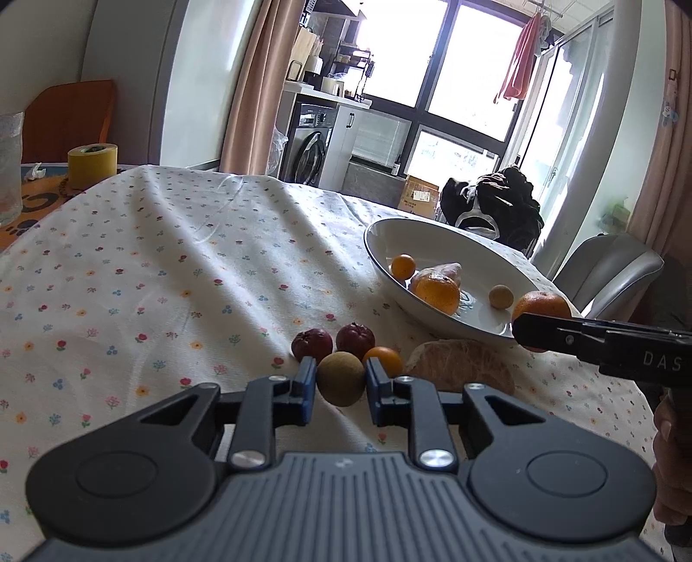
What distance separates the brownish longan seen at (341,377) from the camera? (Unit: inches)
5.2 inches

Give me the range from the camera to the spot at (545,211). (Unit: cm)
128.8 centimetres

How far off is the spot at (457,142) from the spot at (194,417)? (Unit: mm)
2900 millimetres

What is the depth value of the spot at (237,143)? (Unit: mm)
1077 millimetres

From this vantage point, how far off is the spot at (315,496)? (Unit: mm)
49 millimetres

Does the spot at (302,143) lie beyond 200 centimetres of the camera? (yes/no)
No

